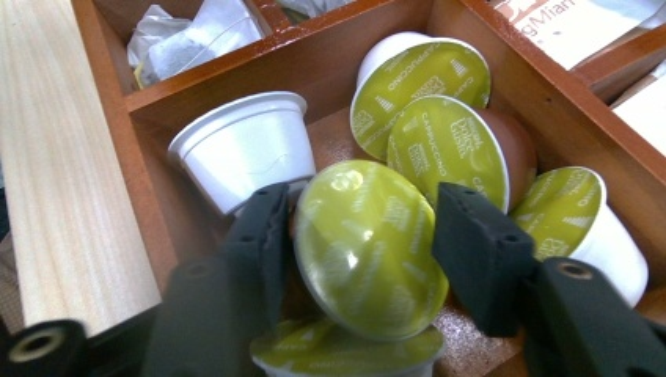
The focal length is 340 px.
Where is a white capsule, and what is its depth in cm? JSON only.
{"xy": [245, 150], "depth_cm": 10.6}
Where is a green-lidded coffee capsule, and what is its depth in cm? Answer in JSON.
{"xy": [365, 247], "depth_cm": 8.3}
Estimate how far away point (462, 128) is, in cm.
10.6
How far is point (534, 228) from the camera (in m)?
0.098
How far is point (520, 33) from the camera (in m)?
0.113
